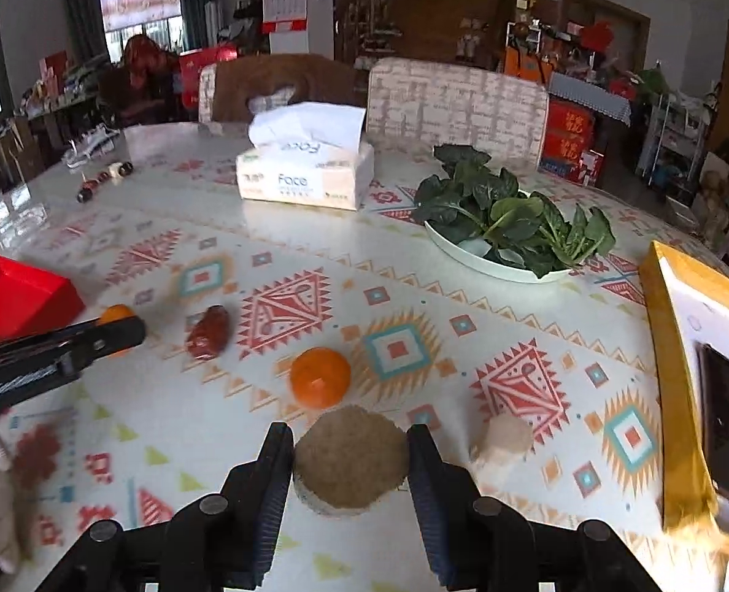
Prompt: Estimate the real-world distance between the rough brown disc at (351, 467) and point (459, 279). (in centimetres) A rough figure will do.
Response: 24

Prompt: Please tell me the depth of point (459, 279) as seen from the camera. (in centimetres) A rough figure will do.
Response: 31

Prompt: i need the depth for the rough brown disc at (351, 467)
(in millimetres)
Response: 93

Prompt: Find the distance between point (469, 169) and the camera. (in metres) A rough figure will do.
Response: 0.35

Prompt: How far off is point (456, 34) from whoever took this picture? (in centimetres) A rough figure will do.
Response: 281

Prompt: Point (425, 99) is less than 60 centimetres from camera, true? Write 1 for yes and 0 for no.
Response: 0

